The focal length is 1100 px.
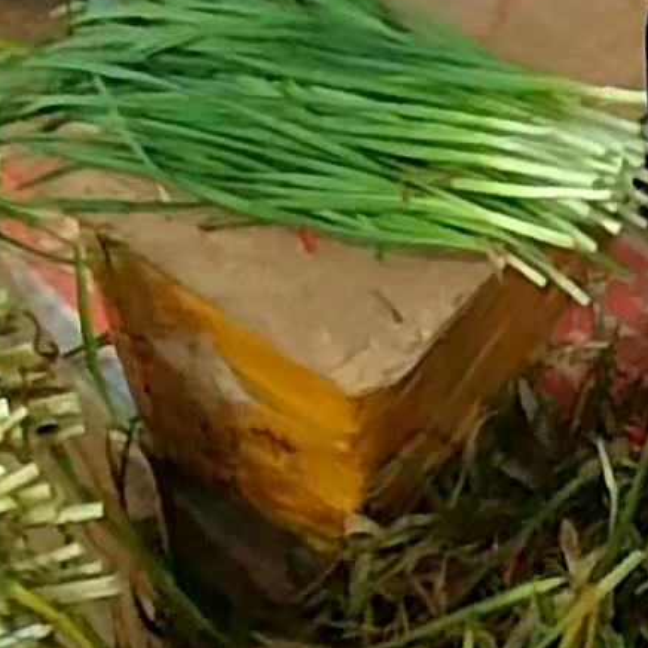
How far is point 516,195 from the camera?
0.674 m

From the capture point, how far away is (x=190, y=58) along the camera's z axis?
0.763 m

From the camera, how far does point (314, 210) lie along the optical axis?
0.699 metres

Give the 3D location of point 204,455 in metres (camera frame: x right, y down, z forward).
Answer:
(-0.093, 0.103, 0.882)

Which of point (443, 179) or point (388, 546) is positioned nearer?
point (443, 179)

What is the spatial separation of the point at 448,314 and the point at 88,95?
0.301 metres

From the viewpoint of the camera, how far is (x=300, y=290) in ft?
2.235

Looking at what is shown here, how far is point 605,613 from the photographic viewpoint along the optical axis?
0.624 m

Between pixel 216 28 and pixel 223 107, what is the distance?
69 millimetres

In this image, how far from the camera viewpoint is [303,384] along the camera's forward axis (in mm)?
720

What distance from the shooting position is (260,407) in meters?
0.775

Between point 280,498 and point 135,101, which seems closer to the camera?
point 135,101

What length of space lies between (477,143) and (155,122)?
0.728ft

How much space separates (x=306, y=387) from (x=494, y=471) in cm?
28.2

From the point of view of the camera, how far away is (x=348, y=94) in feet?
2.349

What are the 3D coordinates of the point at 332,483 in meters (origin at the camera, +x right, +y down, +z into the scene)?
(0.006, 0.113, 0.792)

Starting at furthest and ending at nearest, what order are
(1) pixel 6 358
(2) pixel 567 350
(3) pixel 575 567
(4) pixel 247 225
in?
(2) pixel 567 350, (4) pixel 247 225, (3) pixel 575 567, (1) pixel 6 358

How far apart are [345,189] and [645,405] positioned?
407 mm

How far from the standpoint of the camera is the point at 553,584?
650mm

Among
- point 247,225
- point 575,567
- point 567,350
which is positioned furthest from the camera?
point 567,350

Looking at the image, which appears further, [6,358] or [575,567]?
[575,567]

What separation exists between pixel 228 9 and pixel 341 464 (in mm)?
334

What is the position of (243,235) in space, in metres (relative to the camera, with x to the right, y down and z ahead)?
(-0.051, -0.057, 0.704)
